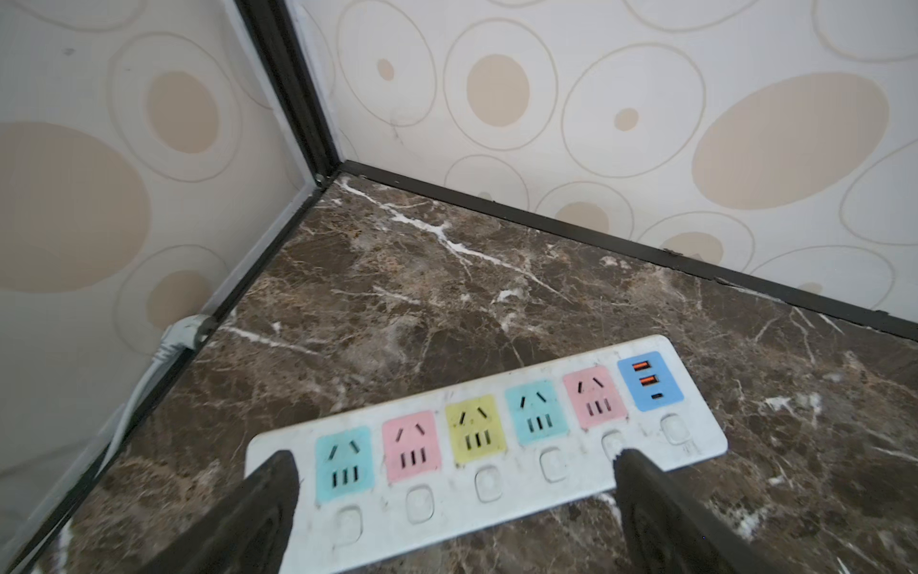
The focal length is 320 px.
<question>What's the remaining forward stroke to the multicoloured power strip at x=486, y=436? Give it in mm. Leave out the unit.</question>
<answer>83</answer>
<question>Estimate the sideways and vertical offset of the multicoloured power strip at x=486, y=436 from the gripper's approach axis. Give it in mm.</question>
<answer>right 23; down 86</answer>
